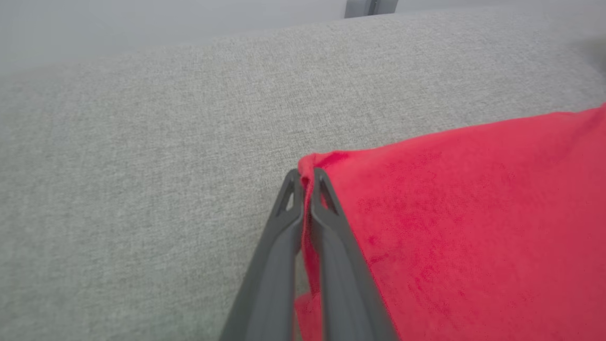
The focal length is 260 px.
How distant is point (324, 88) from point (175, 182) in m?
0.11

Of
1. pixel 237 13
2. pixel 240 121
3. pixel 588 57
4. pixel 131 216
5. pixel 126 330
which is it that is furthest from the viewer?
pixel 237 13

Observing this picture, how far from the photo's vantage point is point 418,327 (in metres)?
0.10

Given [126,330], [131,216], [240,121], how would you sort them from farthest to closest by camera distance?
[240,121], [131,216], [126,330]

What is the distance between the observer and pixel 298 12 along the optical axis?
462mm

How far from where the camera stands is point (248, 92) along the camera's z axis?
173 mm

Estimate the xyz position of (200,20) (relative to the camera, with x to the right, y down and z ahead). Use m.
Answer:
(-0.180, -0.262, 0.439)

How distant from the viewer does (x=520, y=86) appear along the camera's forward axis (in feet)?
0.57

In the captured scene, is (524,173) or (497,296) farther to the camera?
(524,173)

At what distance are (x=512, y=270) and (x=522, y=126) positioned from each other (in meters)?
0.09

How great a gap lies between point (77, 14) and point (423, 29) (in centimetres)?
50.8

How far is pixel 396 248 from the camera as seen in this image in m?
0.12

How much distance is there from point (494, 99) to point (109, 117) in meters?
0.26

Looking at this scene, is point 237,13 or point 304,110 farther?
point 237,13

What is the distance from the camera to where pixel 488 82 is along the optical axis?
0.17 m

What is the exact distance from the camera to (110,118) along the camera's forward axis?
16.4 centimetres

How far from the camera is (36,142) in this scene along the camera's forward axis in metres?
0.16

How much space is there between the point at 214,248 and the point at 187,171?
4.7cm

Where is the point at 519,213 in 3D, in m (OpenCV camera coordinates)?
(0.112, 0.022, 0.126)

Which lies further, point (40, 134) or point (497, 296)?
point (40, 134)

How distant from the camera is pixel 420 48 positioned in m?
0.20

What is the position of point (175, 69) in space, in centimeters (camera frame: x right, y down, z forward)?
(-9.5, -7.5, 18.9)

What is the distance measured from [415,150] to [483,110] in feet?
0.21
